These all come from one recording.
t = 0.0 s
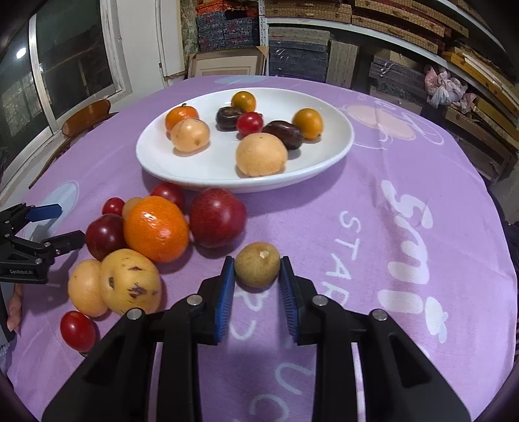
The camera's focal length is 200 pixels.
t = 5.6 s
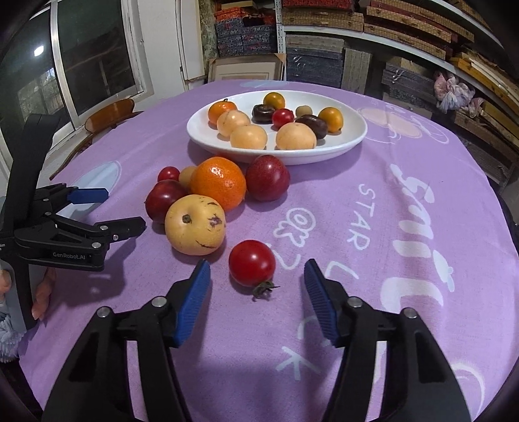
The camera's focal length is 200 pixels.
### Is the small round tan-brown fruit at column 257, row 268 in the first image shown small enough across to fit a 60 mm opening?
Yep.

